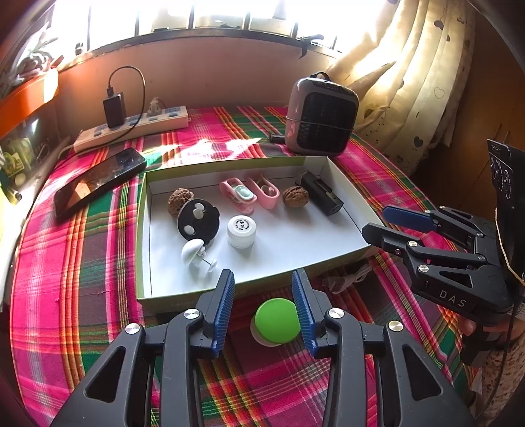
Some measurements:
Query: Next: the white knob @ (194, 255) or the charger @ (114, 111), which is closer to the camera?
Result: white knob
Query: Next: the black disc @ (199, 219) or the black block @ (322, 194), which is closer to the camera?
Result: black disc
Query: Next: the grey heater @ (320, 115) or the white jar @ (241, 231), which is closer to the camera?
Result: white jar
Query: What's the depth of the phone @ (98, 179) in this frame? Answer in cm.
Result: 20.9
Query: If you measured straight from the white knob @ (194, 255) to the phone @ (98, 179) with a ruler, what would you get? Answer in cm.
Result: 20.1
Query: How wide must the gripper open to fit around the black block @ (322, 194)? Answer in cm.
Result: 2.9
